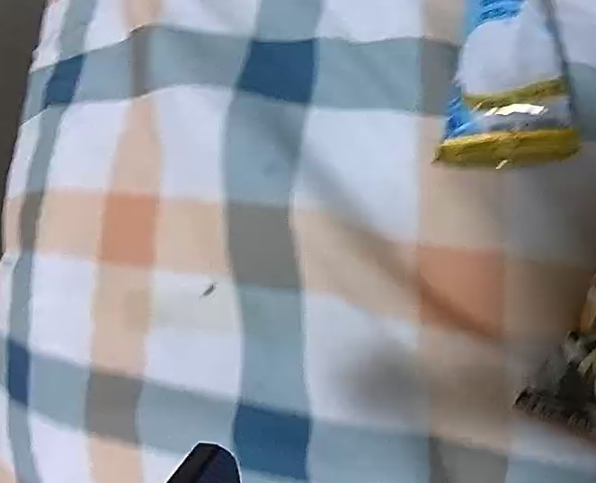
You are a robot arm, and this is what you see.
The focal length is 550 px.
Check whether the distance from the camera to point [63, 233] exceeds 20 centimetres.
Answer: Yes.
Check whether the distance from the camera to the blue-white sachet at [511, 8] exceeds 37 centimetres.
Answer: No.
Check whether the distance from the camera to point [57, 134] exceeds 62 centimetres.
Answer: No.
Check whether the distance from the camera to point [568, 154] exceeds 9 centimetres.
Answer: Yes.
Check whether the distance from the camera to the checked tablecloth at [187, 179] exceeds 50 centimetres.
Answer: No.
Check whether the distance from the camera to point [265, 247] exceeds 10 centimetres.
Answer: Yes.
